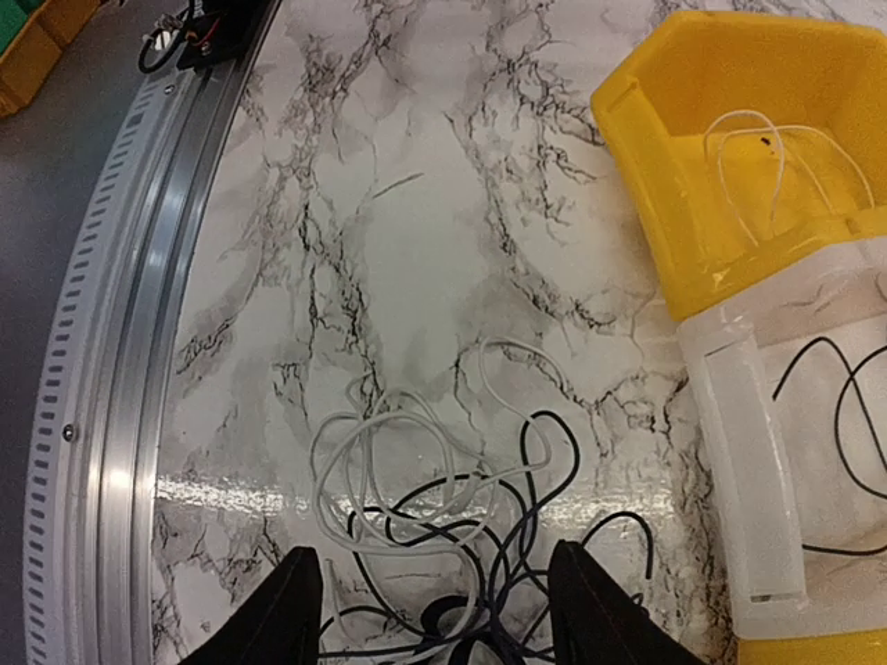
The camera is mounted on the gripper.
Q: Based on this wrist cam shot, is the yellow bin at (710, 63) left of where the TCP is now?
A: No.
Q: Compute the up-down displacement of the yellow bin at (710, 63) from the gripper's pointing axis in the gripper frame.
A: 12 centimeters up.
Q: Report the distance the yellow bin at (710, 63) lies ahead of the fingertips along the gripper's heading.
A: Approx. 15 centimeters.
